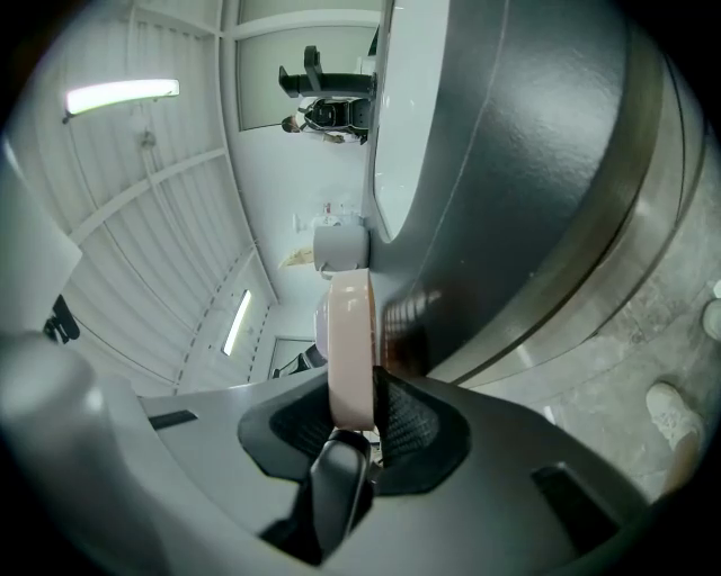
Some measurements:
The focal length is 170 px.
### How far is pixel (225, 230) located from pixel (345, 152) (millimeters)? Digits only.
2341

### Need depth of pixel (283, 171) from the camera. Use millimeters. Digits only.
2206

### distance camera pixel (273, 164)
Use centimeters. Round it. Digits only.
211

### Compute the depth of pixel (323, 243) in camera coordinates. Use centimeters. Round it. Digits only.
28

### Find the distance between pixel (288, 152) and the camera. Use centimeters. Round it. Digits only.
201

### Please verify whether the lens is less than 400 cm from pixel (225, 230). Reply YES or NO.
YES

